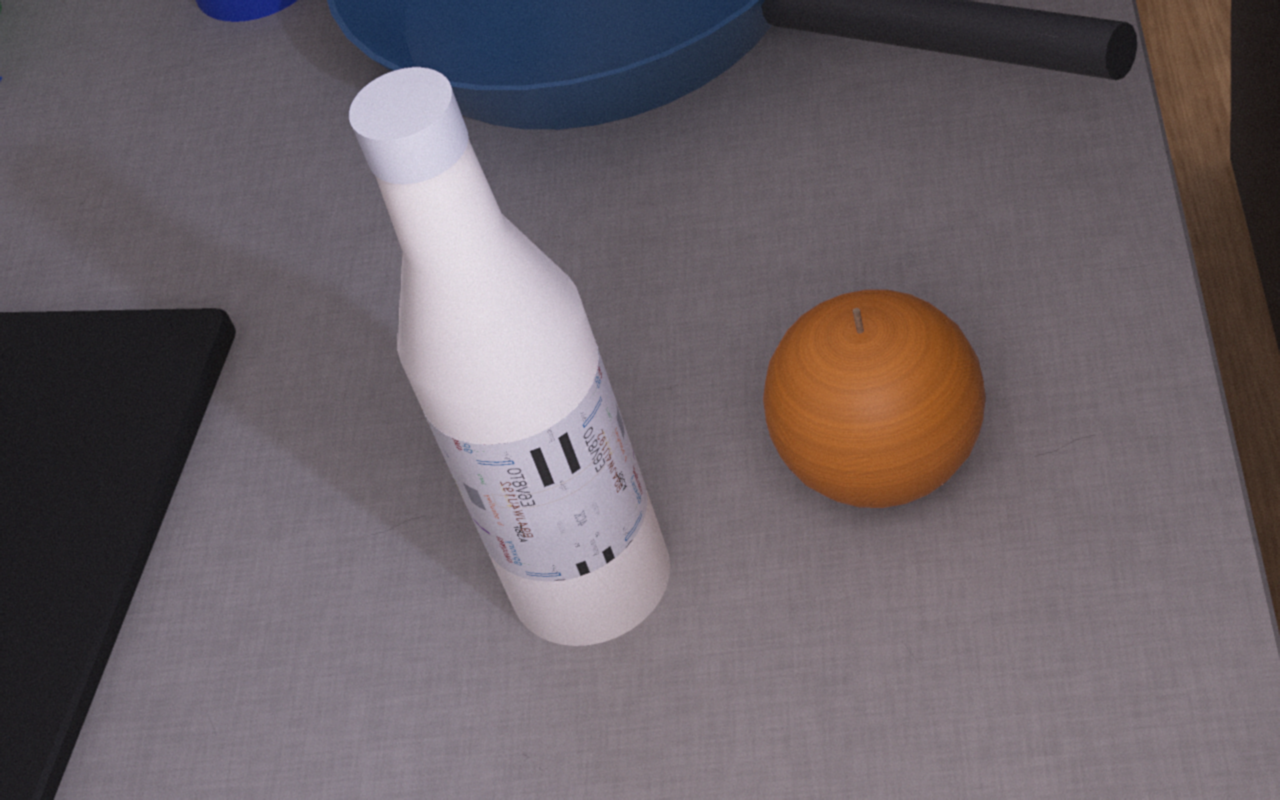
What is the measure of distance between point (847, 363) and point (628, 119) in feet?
0.830

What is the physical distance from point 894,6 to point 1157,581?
27.0 centimetres

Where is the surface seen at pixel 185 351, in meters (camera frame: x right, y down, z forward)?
(-0.190, -0.020, 0.846)

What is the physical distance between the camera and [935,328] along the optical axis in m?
0.694

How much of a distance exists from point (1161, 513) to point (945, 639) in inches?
3.51

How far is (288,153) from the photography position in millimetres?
935

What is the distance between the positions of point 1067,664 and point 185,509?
351 millimetres

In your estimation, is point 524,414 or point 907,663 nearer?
point 524,414

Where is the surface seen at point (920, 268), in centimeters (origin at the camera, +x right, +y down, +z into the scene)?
(11.1, -5.2, 80.3)

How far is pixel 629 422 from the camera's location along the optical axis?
784 millimetres

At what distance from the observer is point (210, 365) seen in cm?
83.9

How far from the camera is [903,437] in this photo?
0.682 metres

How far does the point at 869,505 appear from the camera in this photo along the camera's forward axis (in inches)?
27.93

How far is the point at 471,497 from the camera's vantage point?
0.669 metres

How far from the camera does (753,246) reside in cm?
83.1

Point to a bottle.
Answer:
(510, 378)

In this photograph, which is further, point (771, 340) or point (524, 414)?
point (771, 340)

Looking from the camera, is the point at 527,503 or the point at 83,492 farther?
the point at 83,492
